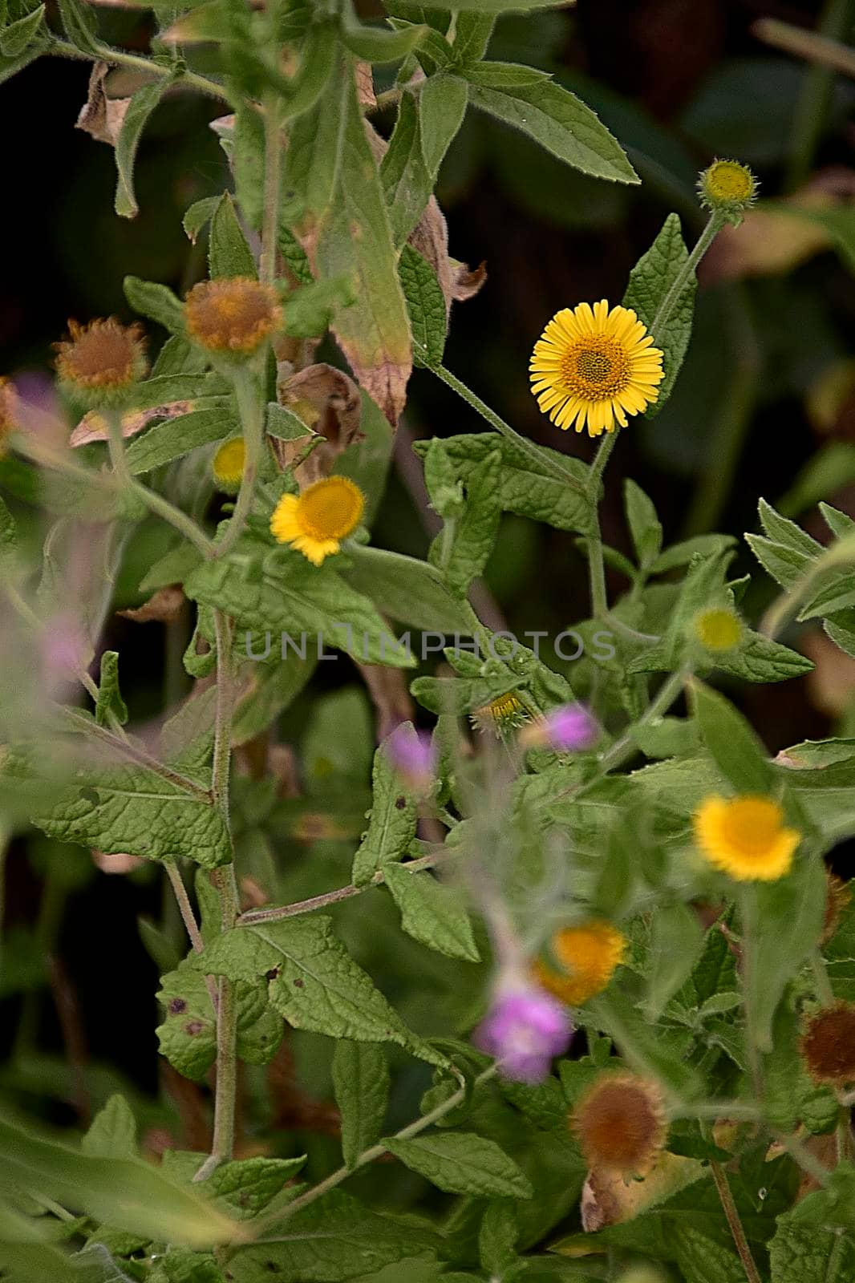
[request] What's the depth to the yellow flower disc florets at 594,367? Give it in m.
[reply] Around 0.369 m
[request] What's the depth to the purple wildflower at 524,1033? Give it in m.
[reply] Around 0.310 m
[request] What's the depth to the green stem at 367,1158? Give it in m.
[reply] Around 0.374 m
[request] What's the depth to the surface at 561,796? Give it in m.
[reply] Around 0.328 m
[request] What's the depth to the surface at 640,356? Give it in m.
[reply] Around 0.369 m
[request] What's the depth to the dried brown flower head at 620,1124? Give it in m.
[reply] Around 0.318 m
